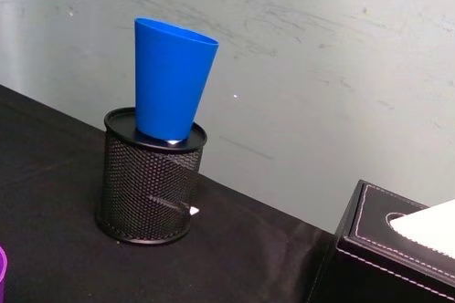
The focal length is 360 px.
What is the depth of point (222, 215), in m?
0.397
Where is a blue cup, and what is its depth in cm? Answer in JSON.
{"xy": [174, 56], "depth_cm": 25.4}
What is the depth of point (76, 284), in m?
0.261
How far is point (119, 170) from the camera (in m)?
0.286
